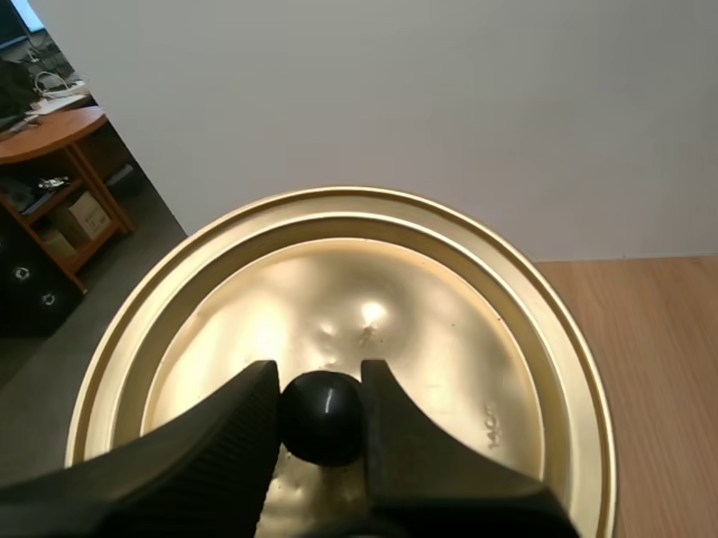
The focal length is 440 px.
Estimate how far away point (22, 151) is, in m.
1.674
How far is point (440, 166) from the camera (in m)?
0.495
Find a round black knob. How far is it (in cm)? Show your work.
Position in the image: (320, 404)
Edge pixels: (320, 371), (320, 464)
Size in pixels = 464 - 371 = 93 px
Physical size: about 2.4 cm
Distance from the camera = focal length * physical size / size in pixels = 440 * 2.4 / 93 = 11.4 cm
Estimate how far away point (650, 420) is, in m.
0.384
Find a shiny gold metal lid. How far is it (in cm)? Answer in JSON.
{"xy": [328, 279], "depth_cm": 15.4}
